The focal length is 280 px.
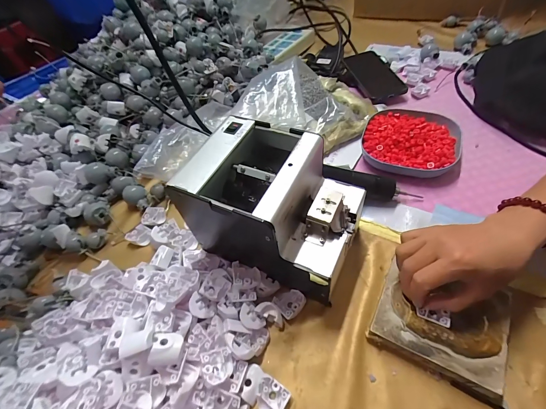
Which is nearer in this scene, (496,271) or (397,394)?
(496,271)

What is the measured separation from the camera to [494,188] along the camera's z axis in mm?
414

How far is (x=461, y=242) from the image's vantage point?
25.9cm

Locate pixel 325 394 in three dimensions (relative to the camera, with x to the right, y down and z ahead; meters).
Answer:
(0.052, 0.188, 0.278)

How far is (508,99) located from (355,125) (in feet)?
0.862

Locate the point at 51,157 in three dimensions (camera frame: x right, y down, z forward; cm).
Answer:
(-40.6, -8.6, 51.5)

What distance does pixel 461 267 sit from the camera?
0.246 m

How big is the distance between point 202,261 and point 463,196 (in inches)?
14.79

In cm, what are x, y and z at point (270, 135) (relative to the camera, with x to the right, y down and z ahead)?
(-0.3, -8.2, 33.3)

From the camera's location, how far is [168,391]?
26.7 centimetres

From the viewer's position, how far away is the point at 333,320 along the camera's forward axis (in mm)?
320

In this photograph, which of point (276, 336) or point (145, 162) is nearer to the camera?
point (276, 336)

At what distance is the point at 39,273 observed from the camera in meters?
0.422

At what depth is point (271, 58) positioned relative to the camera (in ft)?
2.234

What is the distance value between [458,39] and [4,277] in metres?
1.018

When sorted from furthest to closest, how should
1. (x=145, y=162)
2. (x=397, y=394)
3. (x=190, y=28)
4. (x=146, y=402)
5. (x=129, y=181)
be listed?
(x=190, y=28) > (x=129, y=181) > (x=145, y=162) > (x=397, y=394) > (x=146, y=402)

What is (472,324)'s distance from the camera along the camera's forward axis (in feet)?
0.940

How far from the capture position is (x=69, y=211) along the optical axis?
0.458m

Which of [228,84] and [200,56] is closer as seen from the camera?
[228,84]

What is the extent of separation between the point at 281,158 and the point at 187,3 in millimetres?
723

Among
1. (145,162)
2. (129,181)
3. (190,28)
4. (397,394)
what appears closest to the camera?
(397,394)

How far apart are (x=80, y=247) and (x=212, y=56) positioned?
20.30 inches

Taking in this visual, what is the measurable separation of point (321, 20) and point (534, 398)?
90.5cm
